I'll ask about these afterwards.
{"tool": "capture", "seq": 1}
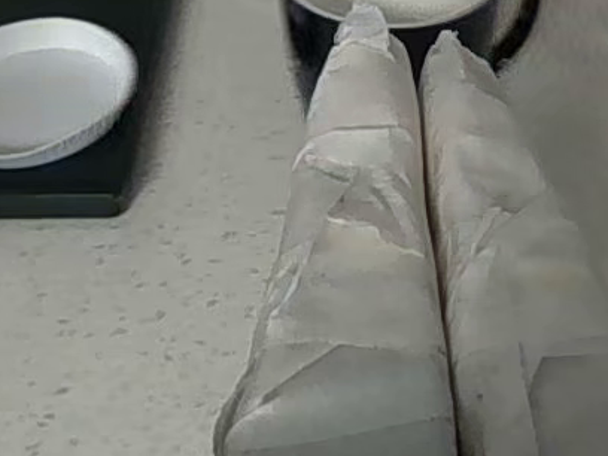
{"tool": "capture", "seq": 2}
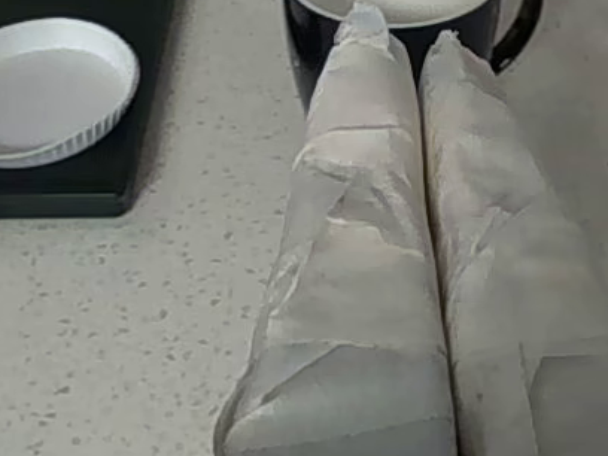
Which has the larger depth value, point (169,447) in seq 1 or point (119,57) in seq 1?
Point (119,57) in seq 1.

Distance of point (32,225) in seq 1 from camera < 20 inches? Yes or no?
Yes.

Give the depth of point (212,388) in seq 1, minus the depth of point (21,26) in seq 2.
-5.0 inches.

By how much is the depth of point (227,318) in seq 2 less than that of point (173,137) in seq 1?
2.8 inches.

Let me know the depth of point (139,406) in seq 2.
14.1 inches.

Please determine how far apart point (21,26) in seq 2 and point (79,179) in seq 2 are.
4.3 inches.

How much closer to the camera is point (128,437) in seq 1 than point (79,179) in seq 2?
3.2 inches.

